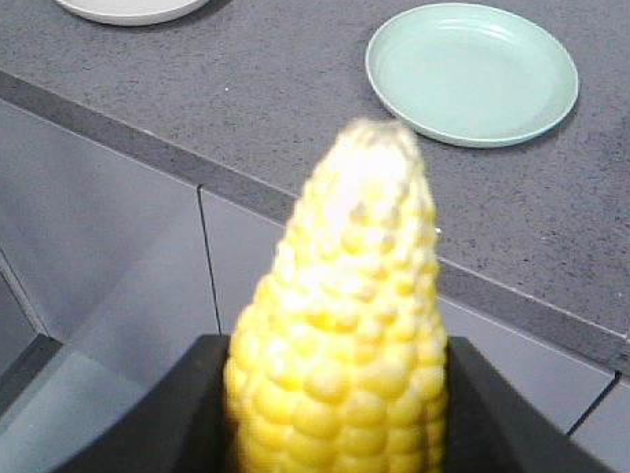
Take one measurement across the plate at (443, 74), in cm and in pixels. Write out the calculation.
Physical size: about 19.9 cm
Edges: (367, 74), (577, 74)
Size in the image = 577 - 367 = 210 px
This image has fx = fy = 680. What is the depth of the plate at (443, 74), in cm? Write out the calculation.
Depth = focal length * physical size / size in the image = 680 * 19.9 / 210 = 64.4 cm
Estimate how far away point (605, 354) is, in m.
0.53
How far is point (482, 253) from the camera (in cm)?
54.3
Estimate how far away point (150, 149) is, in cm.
63.1
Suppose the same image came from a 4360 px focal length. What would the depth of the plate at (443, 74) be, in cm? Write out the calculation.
Depth = focal length * physical size / size in the image = 4360 * 19.9 / 210 = 413.2 cm
